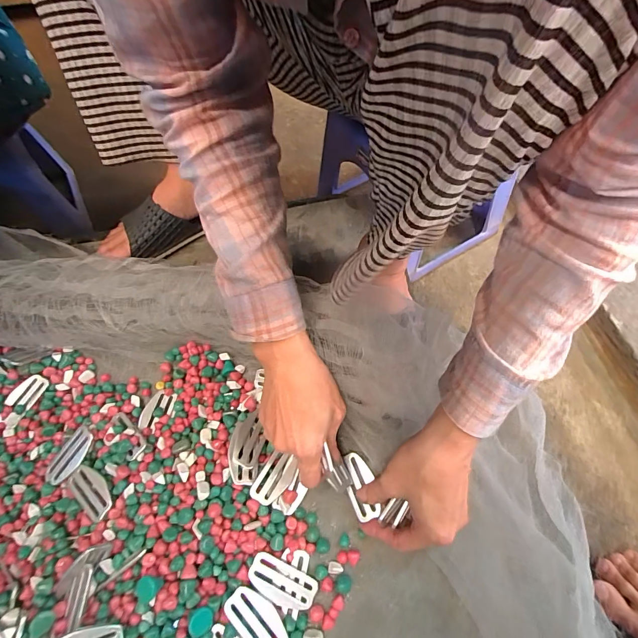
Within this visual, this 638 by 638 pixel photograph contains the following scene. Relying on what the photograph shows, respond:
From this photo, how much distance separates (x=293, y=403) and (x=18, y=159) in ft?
2.177

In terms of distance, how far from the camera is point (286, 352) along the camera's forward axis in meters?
0.294

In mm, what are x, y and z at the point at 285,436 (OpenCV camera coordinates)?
(-28, 97, 299)

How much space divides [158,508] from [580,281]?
1.227 feet

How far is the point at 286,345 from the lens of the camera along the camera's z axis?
294mm

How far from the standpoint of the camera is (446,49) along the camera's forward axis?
0.494 feet

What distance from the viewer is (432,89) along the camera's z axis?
173 mm

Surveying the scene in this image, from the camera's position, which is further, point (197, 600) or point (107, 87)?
point (107, 87)

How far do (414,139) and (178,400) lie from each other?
0.334 m

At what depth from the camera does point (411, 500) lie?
0.276 meters

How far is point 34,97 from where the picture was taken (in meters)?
0.509

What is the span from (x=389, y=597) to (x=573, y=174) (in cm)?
34.2

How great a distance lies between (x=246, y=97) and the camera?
27.8cm

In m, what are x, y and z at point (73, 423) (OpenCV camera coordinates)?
(-0.261, 0.111, 0.385)

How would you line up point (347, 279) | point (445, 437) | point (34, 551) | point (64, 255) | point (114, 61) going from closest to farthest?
1. point (445, 437)
2. point (347, 279)
3. point (34, 551)
4. point (114, 61)
5. point (64, 255)

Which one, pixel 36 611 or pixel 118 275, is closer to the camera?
pixel 36 611

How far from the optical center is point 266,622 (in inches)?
11.60

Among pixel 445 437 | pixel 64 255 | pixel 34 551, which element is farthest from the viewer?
pixel 64 255

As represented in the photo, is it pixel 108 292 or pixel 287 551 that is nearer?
pixel 287 551

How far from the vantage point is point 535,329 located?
9.19 inches

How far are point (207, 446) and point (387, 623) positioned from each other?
21.6 cm

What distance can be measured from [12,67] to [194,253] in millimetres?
326

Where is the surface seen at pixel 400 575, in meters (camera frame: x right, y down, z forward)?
(0.071, 0.223, 0.315)
